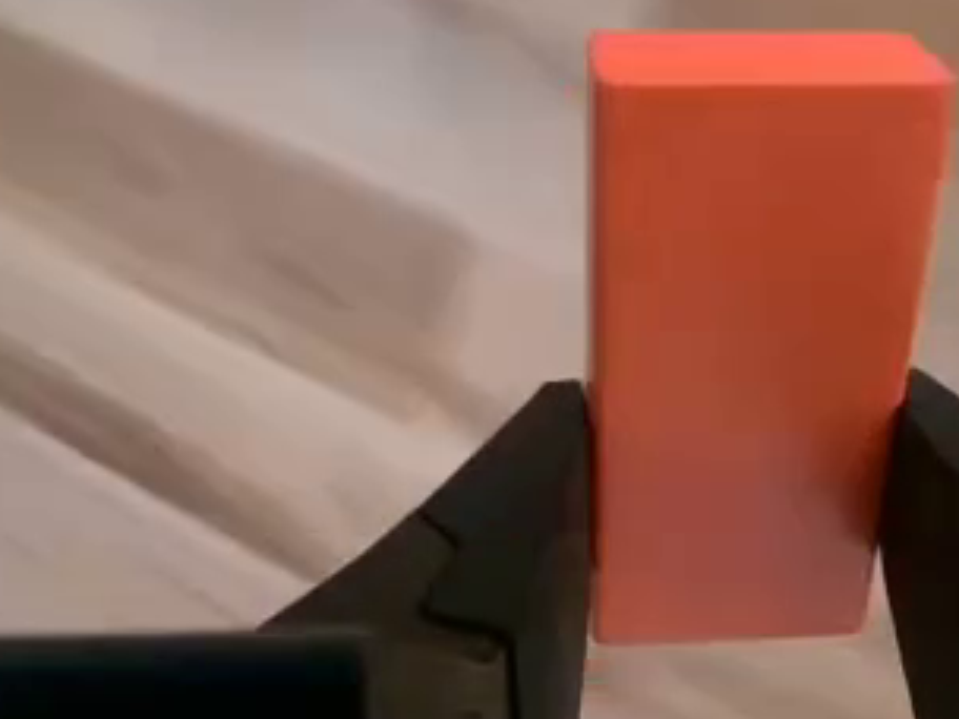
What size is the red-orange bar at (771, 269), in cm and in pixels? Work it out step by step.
Actual size ≈ 5.8 cm
Edge pixels: (771, 36), (771, 635)
Size in pixels = 635 − 36 = 599 px
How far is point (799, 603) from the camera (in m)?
0.100
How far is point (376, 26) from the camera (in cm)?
21.2
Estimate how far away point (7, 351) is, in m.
0.247
